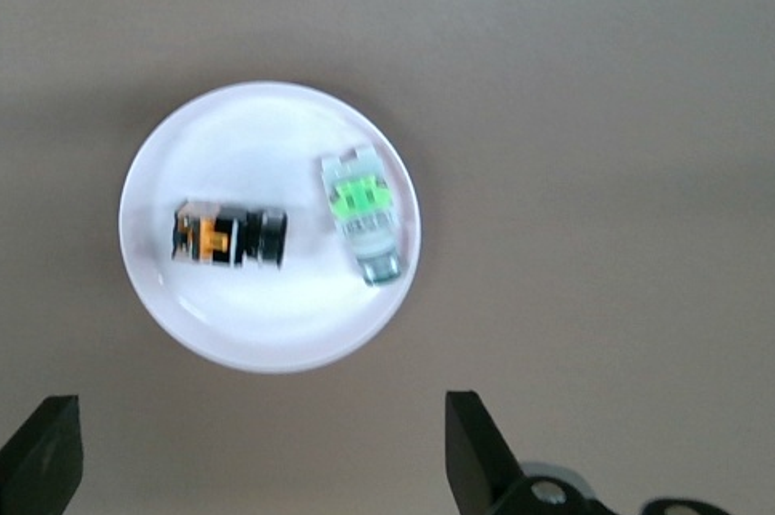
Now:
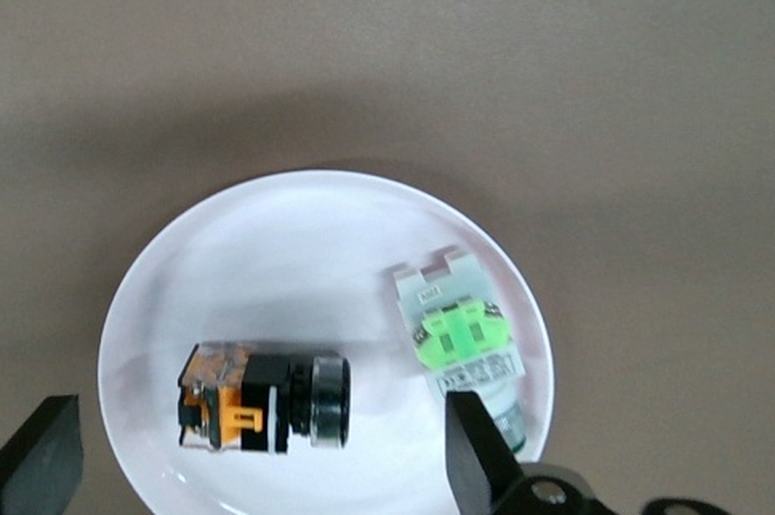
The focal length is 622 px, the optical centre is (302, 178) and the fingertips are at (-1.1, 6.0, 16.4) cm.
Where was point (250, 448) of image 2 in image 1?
[218, 261]
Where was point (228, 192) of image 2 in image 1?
[213, 95]
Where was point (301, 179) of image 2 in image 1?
[264, 90]
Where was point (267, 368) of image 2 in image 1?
[233, 211]
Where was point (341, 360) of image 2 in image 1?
[282, 214]
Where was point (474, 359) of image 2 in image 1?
[367, 214]
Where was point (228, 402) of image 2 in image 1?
[205, 230]
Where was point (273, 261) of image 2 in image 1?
[241, 146]
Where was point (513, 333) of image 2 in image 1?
[395, 202]
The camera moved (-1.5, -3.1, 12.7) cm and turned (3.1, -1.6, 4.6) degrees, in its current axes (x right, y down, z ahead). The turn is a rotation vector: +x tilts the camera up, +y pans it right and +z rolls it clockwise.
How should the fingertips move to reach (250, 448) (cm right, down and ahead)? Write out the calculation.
Match in image 1: (218, 261)
Lens distortion: small
Without the rotation = (218, 261) rotated by (-3.1, 1.6, -4.6) degrees = (243, 301)
Disparity in y = 301 − 448 = -147 px
Pixels from centre = 301 − 178 = 123 px
Depth = (focal length × move down − pixels from centre × move ahead) / disparity = (622 × (-3.1) − 123 × 12.7) / (-147) = (-1928.2 − 1562.1) / (-147) = -3490.3 / (-147) = 23.7 cm
Right of the camera = (x − centre x) × depth / focal length = (250 − 302) × 23.7 / 622 = -2.0 cm
Down from the camera = (y − centre y) × depth / focal length = (448 − 178) × 23.7 / 622 = 10.3 cm
From the fingertips = (right, down, depth) − fingertips = (-2.0, 10.3, 23.7) − (-1.1, 6.0, 16.4) = (-0.9, 4.3, 7.3) cm
Between the fingers? no
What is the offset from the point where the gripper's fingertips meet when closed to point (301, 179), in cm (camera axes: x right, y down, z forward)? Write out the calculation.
Match in image 1: (264, 90)
Lens distortion: small
Without the rotation = (264, 90) rotated by (-3.1, 1.6, -4.6) degrees = (276, 127)
Disparity in y = 127 − 179 = -52 px
Pixels from centre = 127 − 178 = -51 px
Depth = (focal length × move down − pixels from centre × move ahead) / disparity = (622 × (-3.1) − (-51) × 12.7) / (-52) = (-1928.2 − (-647.7)) / (-52) = -1280.5 / (-52) = 24.6 cm
Right of the camera = (x − centre x) × depth / focal length = (301 − 302) × 24.6 / 622 = 0.0 cm
Down from the camera = (y − centre y) × depth / focal length = (179 − 178) × 24.6 / 622 = 0.0 cm
From the fingertips = (right, down, depth) − fingertips = (0.0, 0.0, 24.6) − (-1.1, 6.0, 16.4) = (1.1, -6.0, 8.2) cm
Between the fingers? no
